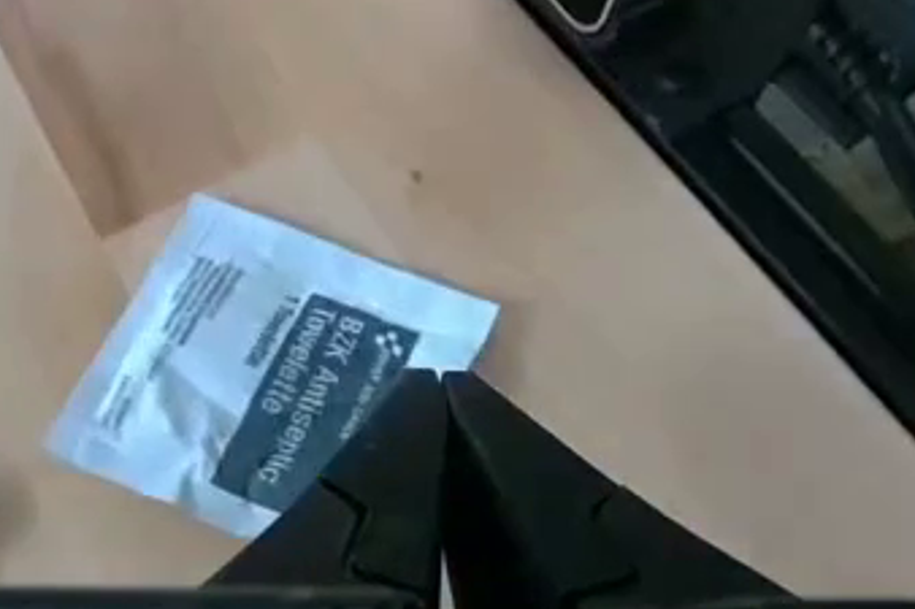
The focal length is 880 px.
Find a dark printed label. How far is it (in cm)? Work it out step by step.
Location: (345, 350)
Edges: (258, 502), (366, 311)
Size in the image = sqrt((366 - 258)^2 + (502 - 311)^2) = 219 px
Actual size ≈ 3.5 cm
Depth = focal length * actual size / size in the image = 880 * 3.5 / 219 = 14.1 cm
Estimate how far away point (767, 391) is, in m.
0.14
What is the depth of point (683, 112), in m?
0.16
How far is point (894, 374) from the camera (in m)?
0.14
